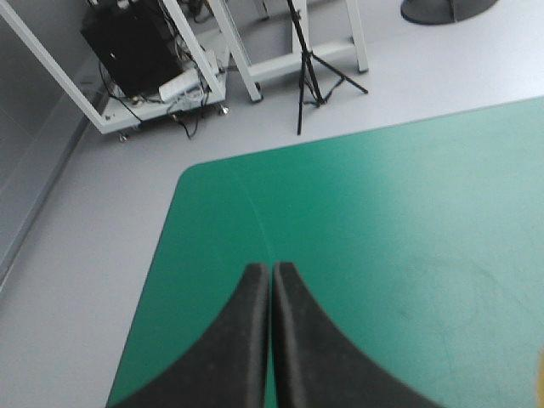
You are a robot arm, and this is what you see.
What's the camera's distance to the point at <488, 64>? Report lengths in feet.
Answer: roughly 6.0 ft
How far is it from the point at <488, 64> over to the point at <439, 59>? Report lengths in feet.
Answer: roughly 0.7 ft
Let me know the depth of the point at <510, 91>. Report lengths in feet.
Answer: roughly 5.5 ft
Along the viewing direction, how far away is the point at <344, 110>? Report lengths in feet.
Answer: roughly 6.4 ft
